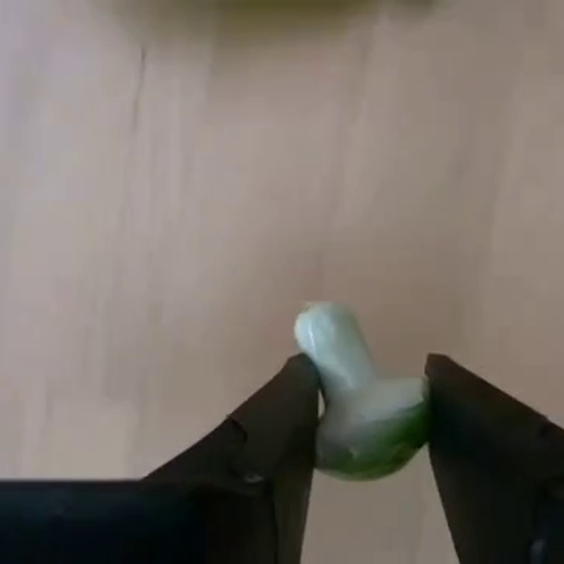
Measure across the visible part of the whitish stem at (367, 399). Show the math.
Actual size: about 3.2 cm
Edges: (353, 313), (381, 477)
Size in the image = sqrt((381 - 353)^2 + (477 - 313)^2) = 166 px
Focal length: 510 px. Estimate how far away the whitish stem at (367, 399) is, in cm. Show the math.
Depth = focal length * actual size / size in the image = 510 * 3.2 / 166 = 9.8 cm
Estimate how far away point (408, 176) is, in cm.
15.5
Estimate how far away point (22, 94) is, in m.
0.148
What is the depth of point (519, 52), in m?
0.156
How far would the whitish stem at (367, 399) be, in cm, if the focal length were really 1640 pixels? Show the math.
Depth = focal length * actual size / size in the image = 1640 * 3.2 / 166 = 31.6 cm
